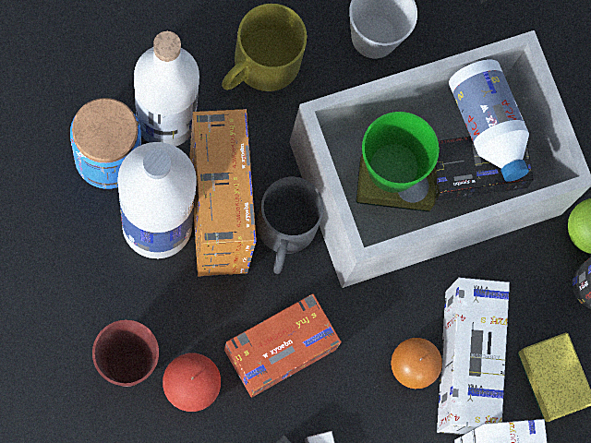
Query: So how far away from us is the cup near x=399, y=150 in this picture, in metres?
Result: 2.09 m.
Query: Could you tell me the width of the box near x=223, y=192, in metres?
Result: 0.06 m.
